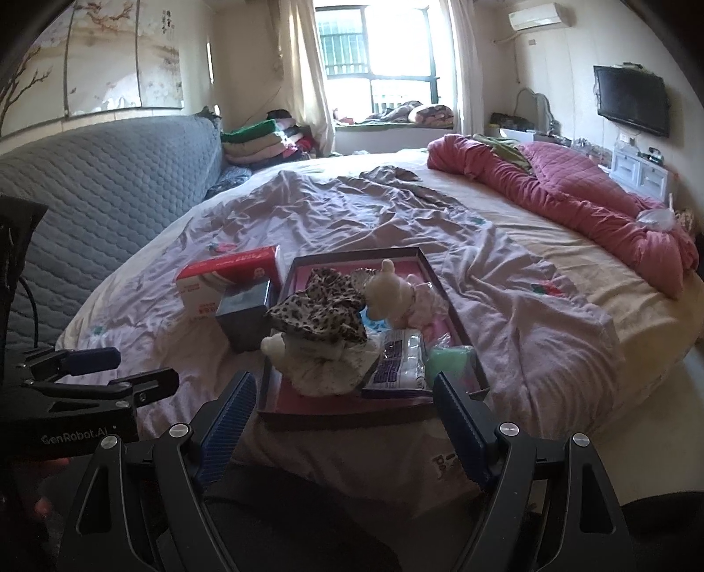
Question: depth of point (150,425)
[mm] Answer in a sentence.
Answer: The camera is separated from point (150,425) by 243 mm.

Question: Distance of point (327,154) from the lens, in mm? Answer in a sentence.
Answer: The camera sees point (327,154) at a depth of 2430 mm.

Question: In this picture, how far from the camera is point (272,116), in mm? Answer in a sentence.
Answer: In this image, the depth of point (272,116) is roughly 2265 mm.

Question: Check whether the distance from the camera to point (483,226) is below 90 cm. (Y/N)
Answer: Y

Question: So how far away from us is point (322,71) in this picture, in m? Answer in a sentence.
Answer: Point (322,71) is at a depth of 1.964 m.

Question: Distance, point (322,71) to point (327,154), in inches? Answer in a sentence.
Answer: The direct distance between point (322,71) and point (327,154) works out to 36.3 in.

